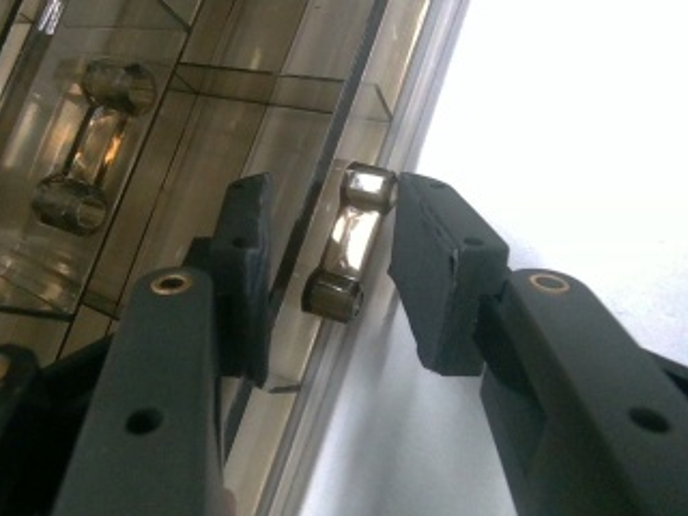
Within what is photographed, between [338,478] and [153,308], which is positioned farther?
[338,478]

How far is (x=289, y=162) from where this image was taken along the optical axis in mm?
120

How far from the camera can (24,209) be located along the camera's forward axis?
8.1 centimetres

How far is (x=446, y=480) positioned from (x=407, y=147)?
2.90 inches

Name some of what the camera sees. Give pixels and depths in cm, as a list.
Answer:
- drawer handle [347, 239]: 9.7 cm

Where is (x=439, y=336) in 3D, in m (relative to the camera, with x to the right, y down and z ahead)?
(0.016, 0.013, 0.080)

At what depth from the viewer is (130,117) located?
0.287 ft

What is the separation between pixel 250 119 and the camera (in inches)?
5.00

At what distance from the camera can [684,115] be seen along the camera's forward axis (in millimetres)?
101

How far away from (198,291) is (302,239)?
0.032m

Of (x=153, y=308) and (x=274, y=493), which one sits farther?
(x=274, y=493)

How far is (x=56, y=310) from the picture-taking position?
0.094 meters

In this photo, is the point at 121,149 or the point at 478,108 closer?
the point at 121,149

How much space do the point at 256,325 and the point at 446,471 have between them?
0.178ft

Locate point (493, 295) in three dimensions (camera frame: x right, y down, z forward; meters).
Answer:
(0.024, 0.006, 0.077)

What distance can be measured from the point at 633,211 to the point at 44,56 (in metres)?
0.117

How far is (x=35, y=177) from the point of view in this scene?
81 millimetres

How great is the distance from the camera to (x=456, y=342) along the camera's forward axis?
8.0 cm
